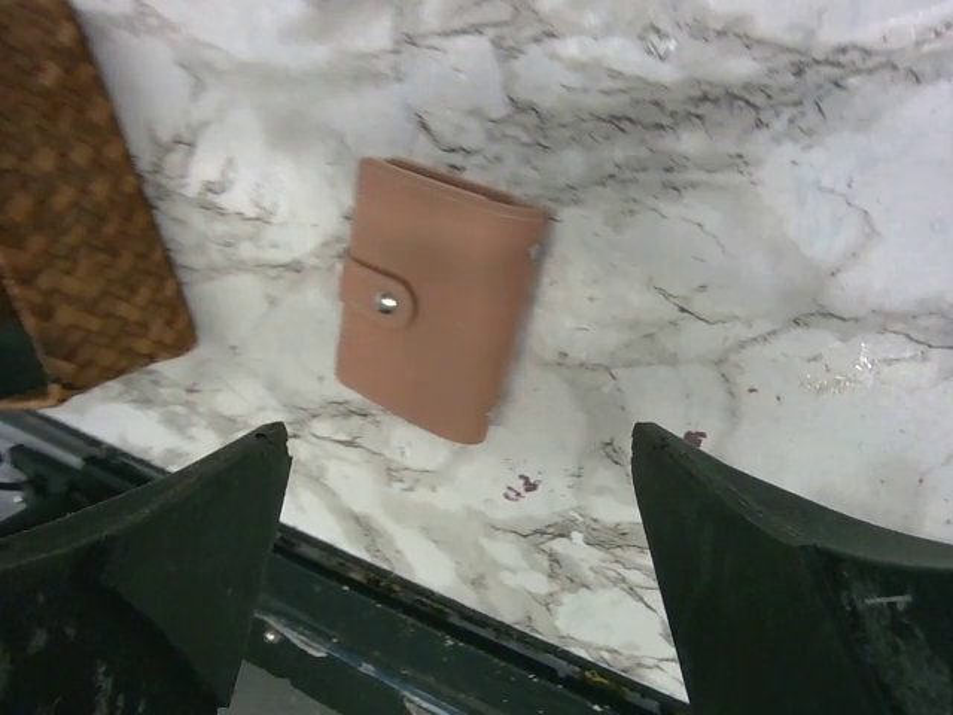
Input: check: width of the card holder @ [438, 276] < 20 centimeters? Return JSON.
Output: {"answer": true}
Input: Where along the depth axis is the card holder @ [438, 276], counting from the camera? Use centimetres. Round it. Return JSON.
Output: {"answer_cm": 23}
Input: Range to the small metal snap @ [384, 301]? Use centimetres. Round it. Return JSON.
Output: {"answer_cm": 24}
